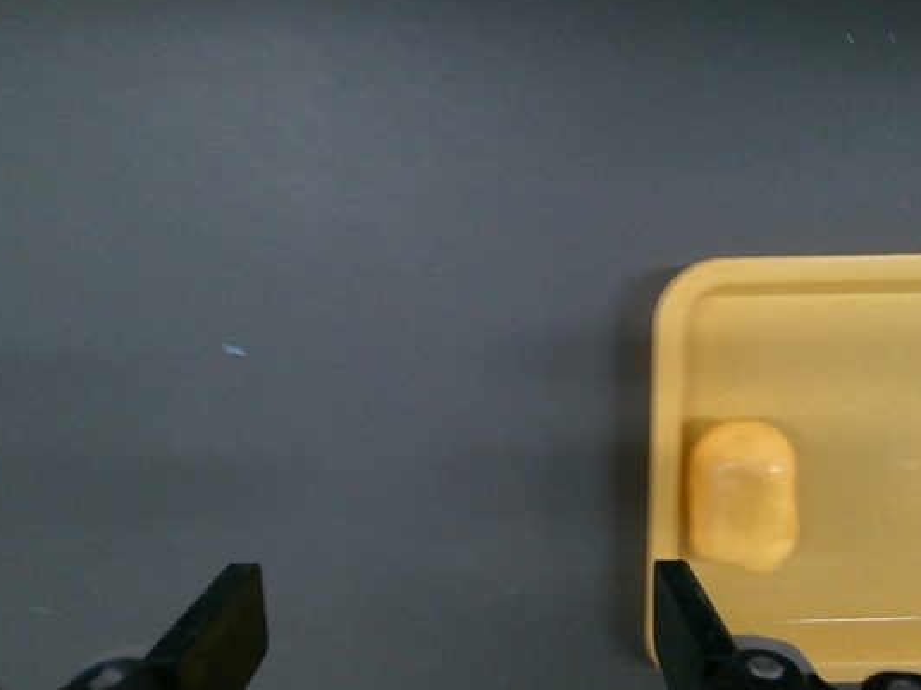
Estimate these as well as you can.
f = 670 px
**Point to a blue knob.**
The camera can't see the blue knob from here.

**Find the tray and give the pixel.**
(911, 346)

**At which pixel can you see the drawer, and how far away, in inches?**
I'd need a view that shows the drawer, and this one doesn't.

